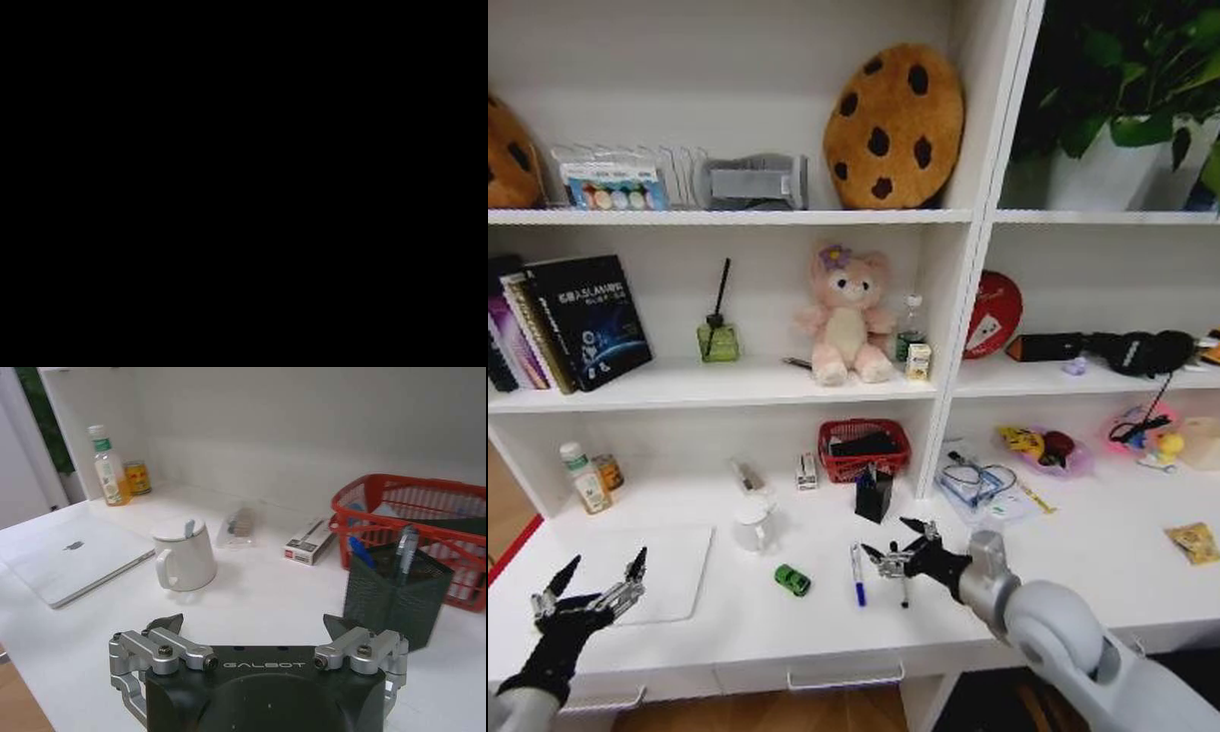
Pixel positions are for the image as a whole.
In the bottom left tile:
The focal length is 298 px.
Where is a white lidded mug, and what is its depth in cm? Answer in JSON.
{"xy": [183, 561], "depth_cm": 44.3}
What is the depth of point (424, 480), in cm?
48.4
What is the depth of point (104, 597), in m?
0.47
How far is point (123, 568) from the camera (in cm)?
53.1
